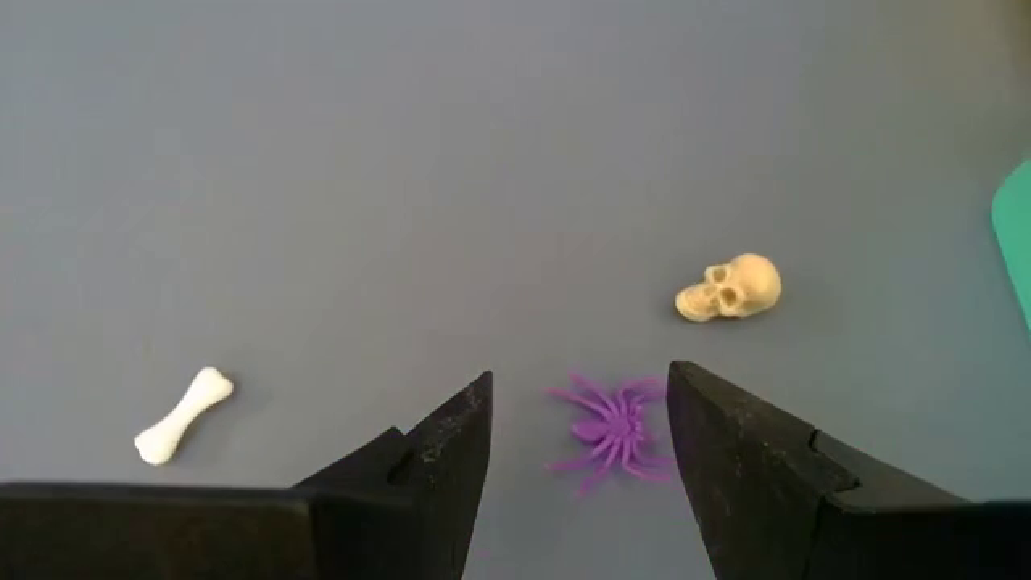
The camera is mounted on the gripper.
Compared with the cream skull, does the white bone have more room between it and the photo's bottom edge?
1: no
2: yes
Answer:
1
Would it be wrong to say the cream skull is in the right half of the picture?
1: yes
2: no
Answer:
2
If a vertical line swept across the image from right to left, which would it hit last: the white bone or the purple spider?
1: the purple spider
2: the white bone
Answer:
2
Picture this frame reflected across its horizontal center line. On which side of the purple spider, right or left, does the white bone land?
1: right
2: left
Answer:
2
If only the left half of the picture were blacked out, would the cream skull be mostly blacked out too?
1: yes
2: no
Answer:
2
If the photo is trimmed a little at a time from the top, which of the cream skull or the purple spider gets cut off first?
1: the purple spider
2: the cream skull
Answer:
2
